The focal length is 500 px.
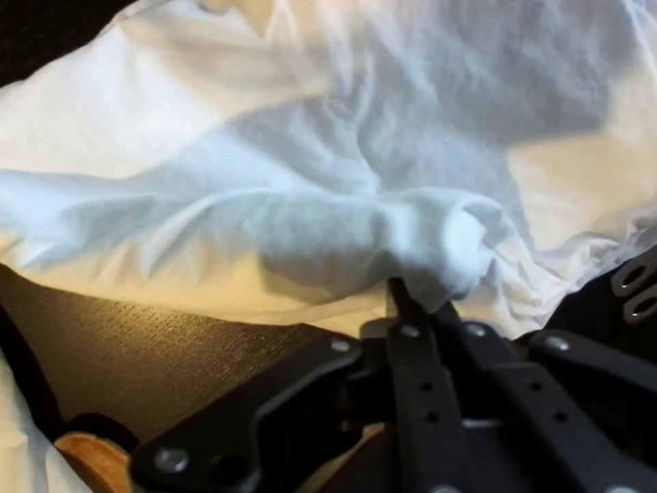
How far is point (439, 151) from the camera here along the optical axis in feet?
0.871

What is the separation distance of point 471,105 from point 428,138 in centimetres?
2.8

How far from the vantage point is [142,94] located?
0.243 meters

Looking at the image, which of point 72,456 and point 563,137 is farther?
point 72,456

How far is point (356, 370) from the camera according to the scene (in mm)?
120

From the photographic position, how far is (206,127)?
0.252m

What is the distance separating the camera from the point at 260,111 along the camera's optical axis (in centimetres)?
25.6

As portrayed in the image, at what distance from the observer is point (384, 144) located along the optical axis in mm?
264

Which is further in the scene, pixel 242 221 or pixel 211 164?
pixel 211 164

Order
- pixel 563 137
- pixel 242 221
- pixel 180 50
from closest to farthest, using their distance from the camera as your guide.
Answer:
1. pixel 242 221
2. pixel 180 50
3. pixel 563 137

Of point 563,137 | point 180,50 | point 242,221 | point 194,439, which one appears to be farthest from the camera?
point 563,137

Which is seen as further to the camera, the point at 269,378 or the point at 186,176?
the point at 186,176

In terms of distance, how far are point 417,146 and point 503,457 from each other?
0.198 meters

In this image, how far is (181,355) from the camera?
0.304 m

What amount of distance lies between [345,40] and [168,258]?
147 millimetres

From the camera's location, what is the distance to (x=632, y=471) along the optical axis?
0.241 ft

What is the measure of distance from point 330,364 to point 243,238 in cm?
6.7

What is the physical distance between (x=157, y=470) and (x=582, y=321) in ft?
1.036

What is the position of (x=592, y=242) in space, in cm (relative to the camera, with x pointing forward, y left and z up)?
(28.6, -14.9, 0.2)

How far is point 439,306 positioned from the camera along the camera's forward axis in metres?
0.145

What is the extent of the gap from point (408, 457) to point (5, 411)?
0.921 feet

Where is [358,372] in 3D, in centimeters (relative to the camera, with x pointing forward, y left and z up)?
(12.0, -0.7, -3.0)

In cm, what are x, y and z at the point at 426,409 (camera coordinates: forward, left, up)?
(9.1, -1.8, -3.0)
